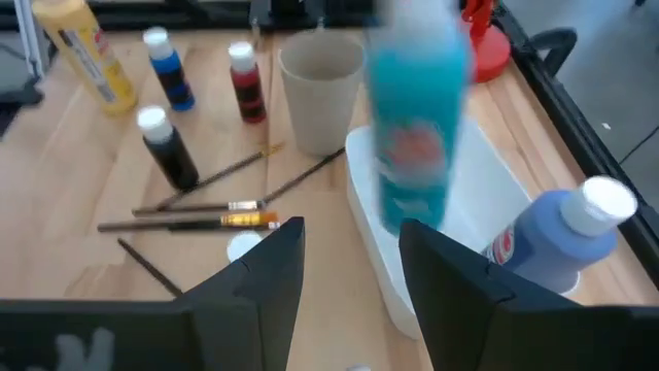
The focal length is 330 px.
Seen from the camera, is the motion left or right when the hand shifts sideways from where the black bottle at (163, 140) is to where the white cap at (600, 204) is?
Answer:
right
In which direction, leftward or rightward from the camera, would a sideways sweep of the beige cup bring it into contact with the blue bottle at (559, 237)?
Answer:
rightward
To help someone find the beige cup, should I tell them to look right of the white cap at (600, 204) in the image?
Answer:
no
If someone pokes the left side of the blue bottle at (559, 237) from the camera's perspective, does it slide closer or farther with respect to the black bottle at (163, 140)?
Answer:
farther
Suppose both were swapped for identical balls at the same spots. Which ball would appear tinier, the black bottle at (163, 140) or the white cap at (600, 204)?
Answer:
the black bottle
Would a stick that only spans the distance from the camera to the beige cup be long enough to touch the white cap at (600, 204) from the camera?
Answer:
yes
